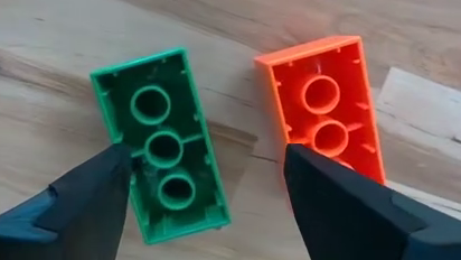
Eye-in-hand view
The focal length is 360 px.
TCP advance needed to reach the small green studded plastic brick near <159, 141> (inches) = 0.8
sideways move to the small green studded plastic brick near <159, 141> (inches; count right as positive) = -0.7
